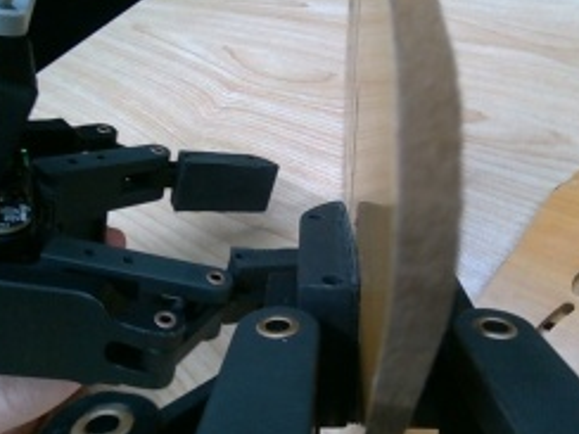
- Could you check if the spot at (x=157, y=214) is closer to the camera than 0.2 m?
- No
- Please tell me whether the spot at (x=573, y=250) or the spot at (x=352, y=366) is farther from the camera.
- The spot at (x=573, y=250)
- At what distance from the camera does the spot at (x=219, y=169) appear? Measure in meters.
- 0.201 m
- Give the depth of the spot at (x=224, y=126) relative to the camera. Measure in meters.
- 0.287 m
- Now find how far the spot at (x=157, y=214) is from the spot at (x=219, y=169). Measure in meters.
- 0.069 m
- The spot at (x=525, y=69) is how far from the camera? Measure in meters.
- 0.239 m
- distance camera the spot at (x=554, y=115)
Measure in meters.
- 0.214 m
